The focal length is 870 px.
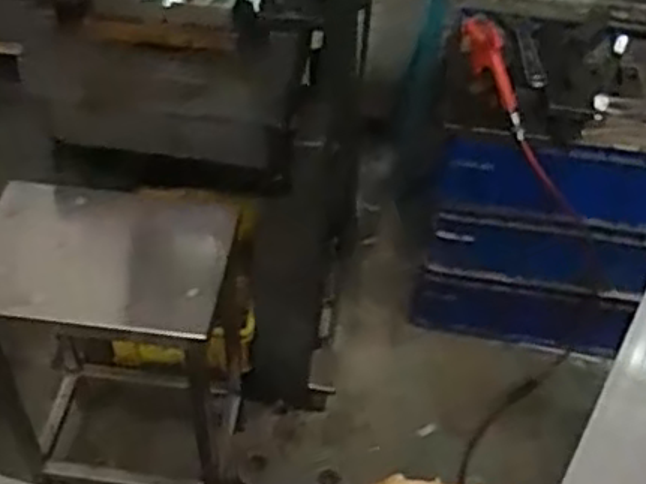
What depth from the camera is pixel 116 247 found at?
1.12 m

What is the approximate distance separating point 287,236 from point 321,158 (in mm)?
163

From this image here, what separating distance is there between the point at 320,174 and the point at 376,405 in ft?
1.52

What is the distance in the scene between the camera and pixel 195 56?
1.13 m

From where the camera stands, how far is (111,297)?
3.492 feet

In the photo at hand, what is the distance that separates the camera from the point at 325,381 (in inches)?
56.48

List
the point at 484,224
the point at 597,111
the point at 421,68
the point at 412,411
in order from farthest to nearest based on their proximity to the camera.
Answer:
the point at 421,68, the point at 412,411, the point at 484,224, the point at 597,111

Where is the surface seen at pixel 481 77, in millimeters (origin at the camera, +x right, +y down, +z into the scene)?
(229, -238, 1257)

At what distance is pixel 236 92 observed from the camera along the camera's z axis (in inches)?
44.28

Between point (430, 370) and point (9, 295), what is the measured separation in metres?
0.83

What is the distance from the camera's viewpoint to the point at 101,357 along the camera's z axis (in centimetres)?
149.8

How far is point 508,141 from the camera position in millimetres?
1298

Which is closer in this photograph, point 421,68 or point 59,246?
point 59,246

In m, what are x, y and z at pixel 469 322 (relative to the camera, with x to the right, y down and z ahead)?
(0.274, 0.151, 1.623)

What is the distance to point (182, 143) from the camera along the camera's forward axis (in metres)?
1.18

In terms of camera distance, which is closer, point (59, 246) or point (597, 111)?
point (59, 246)

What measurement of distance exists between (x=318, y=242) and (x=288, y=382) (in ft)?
0.86

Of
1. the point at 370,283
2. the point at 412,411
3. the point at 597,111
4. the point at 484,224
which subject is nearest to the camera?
the point at 597,111

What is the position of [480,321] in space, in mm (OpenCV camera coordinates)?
(291, 147, 1614)

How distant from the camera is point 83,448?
5.096ft

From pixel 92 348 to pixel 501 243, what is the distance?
28.25 inches

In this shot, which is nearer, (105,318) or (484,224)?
(105,318)

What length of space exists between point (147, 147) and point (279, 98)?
0.665 ft
